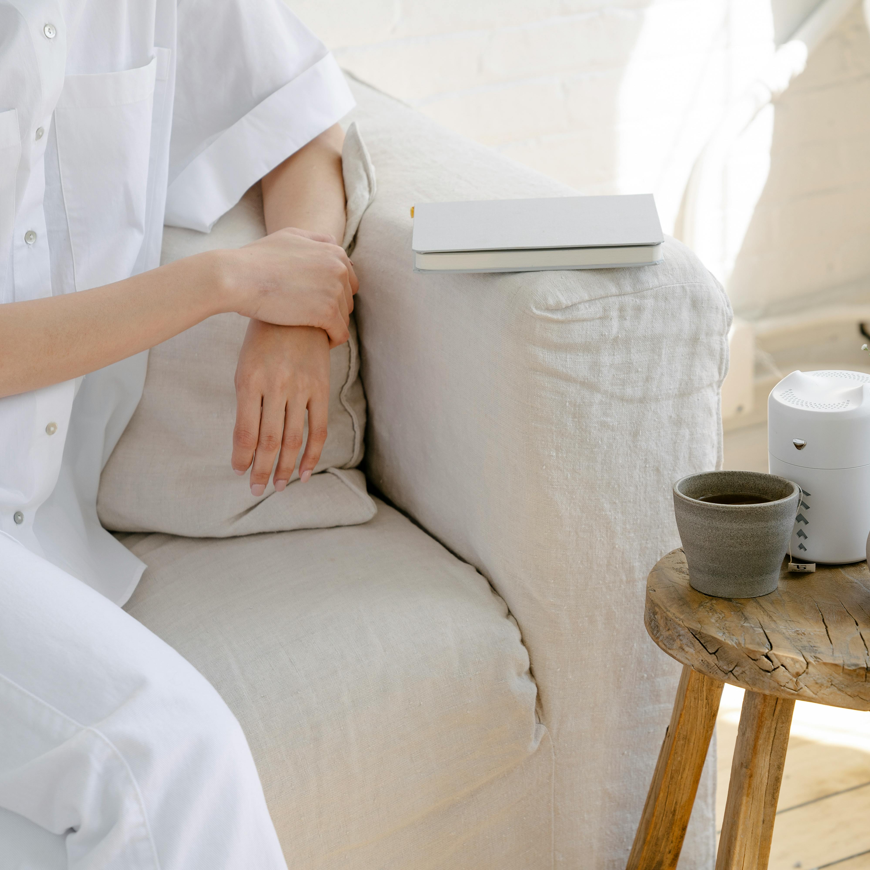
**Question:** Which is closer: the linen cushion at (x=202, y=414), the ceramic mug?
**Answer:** the ceramic mug

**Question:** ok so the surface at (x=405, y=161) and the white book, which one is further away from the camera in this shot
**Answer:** the surface at (x=405, y=161)

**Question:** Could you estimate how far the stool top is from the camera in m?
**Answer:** 1.31 m

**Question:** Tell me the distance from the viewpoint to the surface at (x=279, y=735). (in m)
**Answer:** 1.39 m

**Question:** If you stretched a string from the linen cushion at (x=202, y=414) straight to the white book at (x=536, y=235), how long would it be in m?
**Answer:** 0.37 m

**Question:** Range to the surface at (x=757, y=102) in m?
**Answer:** 2.42 m

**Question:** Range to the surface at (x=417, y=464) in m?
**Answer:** 1.64 m

